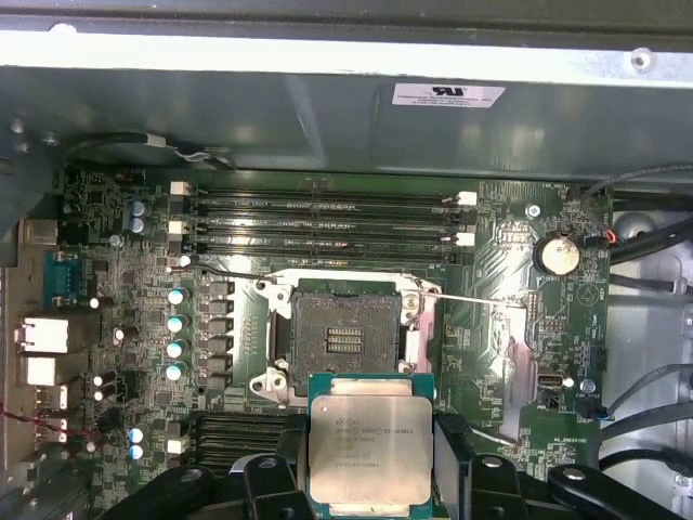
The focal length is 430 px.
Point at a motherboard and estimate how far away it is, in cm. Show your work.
Pixel: (232, 286)
Edge pixels: (93, 341), (604, 350)
Size in the image = √((604 − 93)² + (350 − 341)²) = 511 px
True size ≈ 28.1 cm
Distance from the camera = focal length × true size / size in the image = 430 × 28.1 / 511 = 23.6 cm
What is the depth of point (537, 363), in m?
0.235
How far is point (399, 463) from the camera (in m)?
0.150
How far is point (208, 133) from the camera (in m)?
0.181
